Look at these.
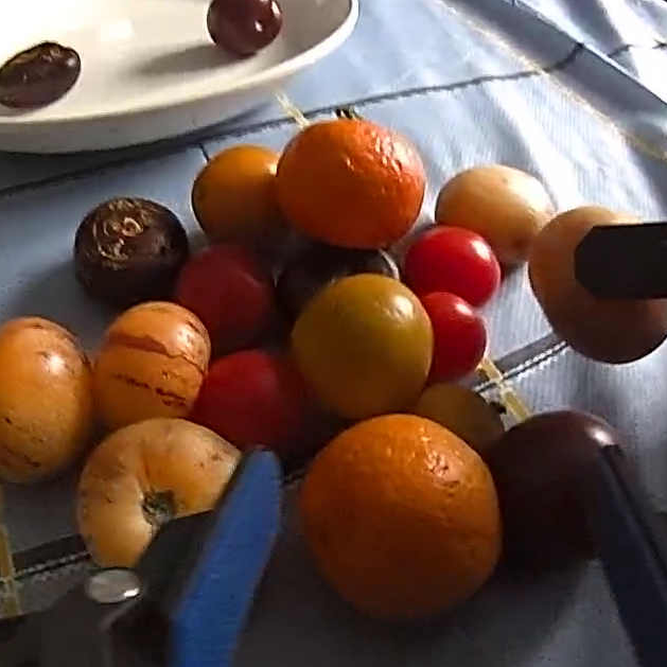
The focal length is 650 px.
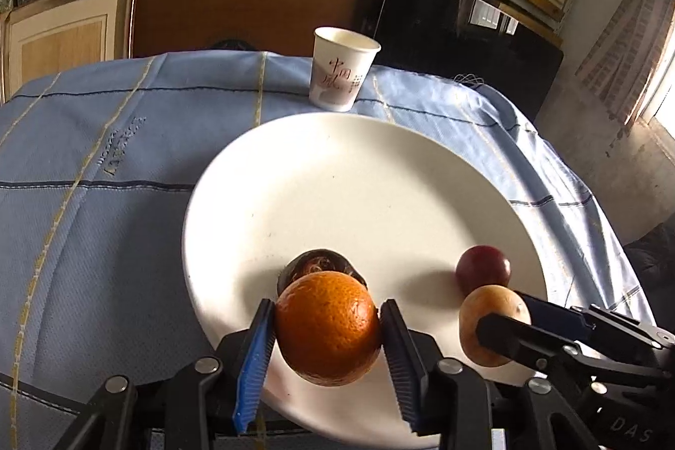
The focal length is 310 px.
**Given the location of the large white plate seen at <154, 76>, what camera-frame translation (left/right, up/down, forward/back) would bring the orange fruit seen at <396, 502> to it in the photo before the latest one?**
13.7 centimetres left, 15.6 centimetres up, 17.9 centimetres forward

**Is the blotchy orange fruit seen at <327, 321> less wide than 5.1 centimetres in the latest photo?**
Yep

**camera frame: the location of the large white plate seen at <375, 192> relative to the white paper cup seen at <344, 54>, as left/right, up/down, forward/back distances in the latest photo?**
2.2 centimetres right, 14.7 centimetres down, 2.3 centimetres back

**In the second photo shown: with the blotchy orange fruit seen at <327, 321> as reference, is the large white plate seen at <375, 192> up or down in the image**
Up

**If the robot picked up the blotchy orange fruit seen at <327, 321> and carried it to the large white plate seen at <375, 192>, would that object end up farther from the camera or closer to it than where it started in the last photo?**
Farther

